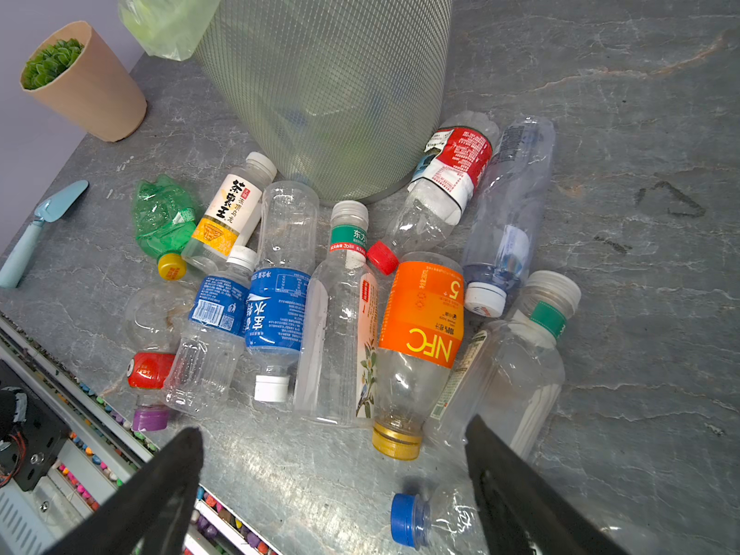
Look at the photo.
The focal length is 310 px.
Prompt: If a lamp at the camera lit two equally pale objects, which would get more light, the crushed green bottle seen at [164, 206] or the orange-label bottle seen at [423, 326]?
Response: The orange-label bottle.

Prompt: To help someone find the orange-label bottle seen at [423, 326], should I tell them to look left of the crushed green bottle seen at [164, 206] in the image?
Response: No.

Prompt: With y growing downward, would a filter keeping objects whose y is greater than the y of the crushed green bottle seen at [164, 206] keep the orange-label bottle seen at [423, 326]?
Response: Yes.

Prompt: Would a coin placed midway between the crushed green bottle seen at [164, 206] and the orange-label bottle seen at [423, 326] be on the right of the orange-label bottle seen at [423, 326] in the photo?
Response: No.

